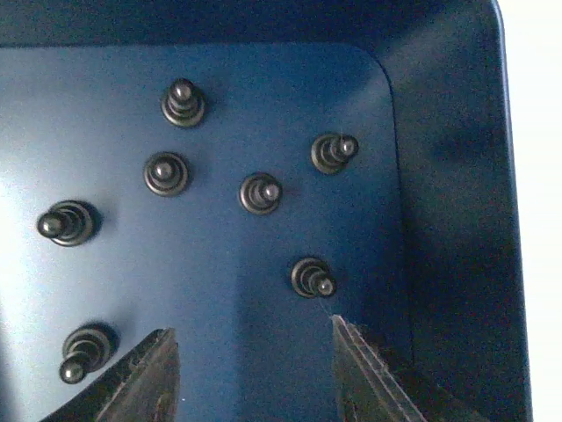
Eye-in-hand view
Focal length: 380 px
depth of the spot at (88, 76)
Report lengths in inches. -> 5.0 in
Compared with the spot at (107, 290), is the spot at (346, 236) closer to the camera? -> No
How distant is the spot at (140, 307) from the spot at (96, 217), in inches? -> 1.4 in
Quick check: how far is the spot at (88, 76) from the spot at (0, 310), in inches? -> 3.4 in
